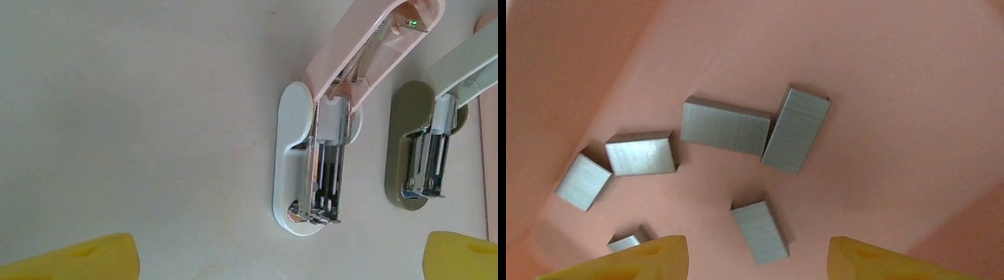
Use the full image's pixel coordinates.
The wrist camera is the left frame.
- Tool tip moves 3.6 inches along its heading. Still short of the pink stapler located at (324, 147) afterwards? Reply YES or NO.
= NO
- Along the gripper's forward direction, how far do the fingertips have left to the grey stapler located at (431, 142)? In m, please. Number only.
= 0.082
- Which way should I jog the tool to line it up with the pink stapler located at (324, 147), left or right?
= right
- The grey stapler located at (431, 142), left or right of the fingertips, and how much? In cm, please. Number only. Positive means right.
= 7.5
